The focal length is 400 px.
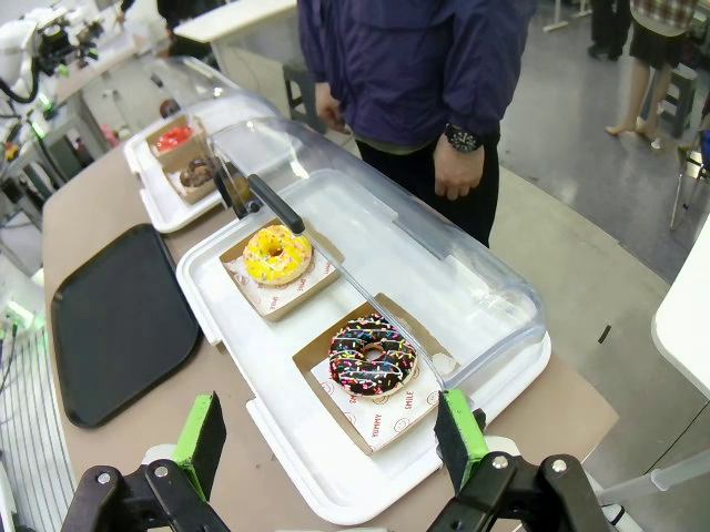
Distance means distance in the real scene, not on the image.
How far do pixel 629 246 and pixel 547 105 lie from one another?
106.8cm

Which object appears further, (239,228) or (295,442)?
(239,228)

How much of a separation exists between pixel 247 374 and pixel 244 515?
168mm

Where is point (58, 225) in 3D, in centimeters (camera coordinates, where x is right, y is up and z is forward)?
(-69.9, 12.8, 79.3)

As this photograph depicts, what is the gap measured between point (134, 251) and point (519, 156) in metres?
1.72

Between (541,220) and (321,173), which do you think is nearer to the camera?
(321,173)

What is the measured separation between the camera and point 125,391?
49.2cm

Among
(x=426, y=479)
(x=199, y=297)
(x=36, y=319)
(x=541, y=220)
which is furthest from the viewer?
(x=541, y=220)

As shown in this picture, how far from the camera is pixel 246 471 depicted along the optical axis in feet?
1.38

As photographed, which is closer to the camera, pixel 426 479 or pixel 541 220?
pixel 426 479

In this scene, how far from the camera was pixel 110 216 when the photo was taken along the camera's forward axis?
748 millimetres

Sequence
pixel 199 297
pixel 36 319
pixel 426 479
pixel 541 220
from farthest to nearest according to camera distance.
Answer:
pixel 541 220 → pixel 36 319 → pixel 199 297 → pixel 426 479

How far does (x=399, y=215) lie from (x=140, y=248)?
0.46m

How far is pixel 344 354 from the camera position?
42.0 cm

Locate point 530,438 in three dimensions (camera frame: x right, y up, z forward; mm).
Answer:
(189, -167, 371)

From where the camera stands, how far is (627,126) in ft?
5.29

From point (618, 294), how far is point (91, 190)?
64.20 inches

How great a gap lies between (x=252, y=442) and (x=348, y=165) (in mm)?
404

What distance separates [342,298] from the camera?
504 millimetres

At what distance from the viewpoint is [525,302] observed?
0.41m

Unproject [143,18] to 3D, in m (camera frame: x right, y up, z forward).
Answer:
(-1.495, 1.898, 2.241)

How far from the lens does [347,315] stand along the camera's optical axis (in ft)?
1.48

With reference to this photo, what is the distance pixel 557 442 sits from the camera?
359 mm
